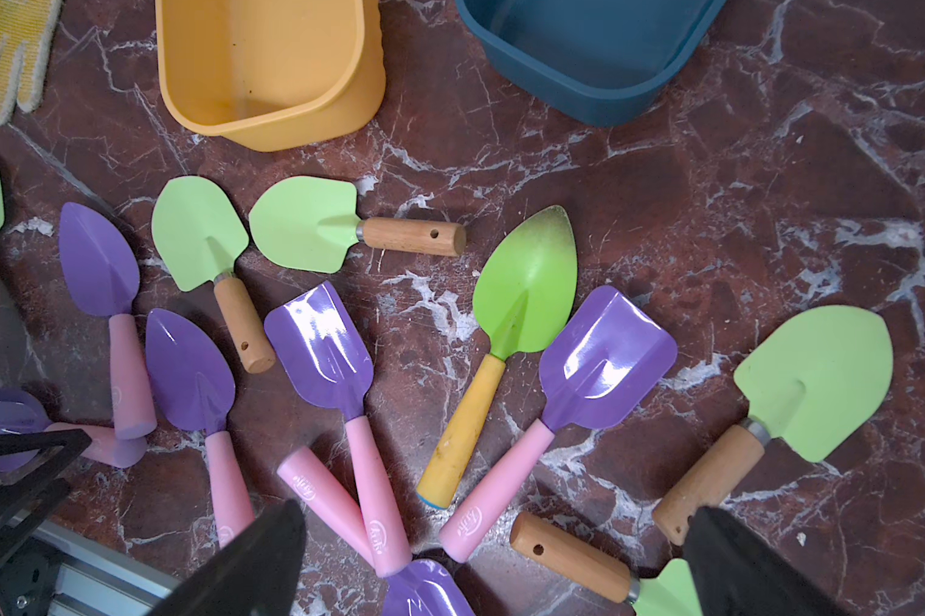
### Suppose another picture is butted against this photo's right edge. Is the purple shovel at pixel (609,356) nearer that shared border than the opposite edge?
yes

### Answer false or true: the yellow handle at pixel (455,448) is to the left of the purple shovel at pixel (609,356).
true

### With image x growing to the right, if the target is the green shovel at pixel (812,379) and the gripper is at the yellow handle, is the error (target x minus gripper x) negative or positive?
positive

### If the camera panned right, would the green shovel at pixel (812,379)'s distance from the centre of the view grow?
no

